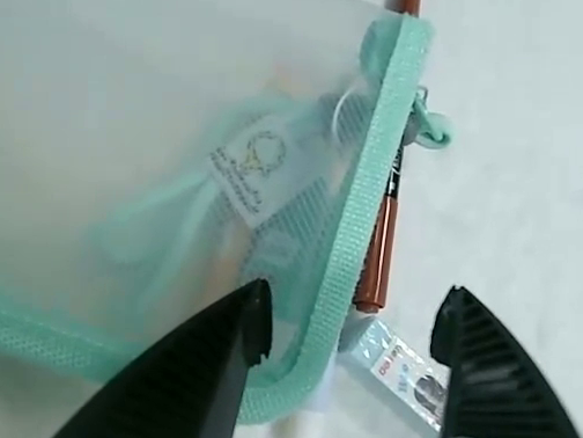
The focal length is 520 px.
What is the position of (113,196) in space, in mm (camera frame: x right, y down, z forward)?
(-60, -8, 178)

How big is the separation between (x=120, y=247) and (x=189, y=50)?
8.0 centimetres

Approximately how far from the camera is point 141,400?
9.4cm

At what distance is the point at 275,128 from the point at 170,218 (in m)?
0.052

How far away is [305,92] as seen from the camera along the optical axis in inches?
8.14

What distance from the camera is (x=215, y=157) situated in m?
0.189

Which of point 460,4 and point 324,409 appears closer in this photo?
point 324,409

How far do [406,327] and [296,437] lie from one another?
2.17 inches

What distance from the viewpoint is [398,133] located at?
0.499 ft

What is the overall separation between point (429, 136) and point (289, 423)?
0.112 m

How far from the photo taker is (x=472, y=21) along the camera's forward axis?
0.238 meters

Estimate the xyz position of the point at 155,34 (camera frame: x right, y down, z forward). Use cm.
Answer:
(-5.1, -6.9, 20.0)

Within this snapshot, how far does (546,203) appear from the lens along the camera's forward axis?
0.715 feet

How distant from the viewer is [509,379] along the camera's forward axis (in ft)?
0.313

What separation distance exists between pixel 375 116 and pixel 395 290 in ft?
0.228

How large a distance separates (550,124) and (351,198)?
0.444 ft

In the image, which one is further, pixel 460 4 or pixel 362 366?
pixel 460 4

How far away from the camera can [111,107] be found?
0.188 metres

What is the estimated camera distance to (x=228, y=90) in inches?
7.87

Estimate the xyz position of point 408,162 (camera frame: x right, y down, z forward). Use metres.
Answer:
(0.047, -0.022, 0.209)
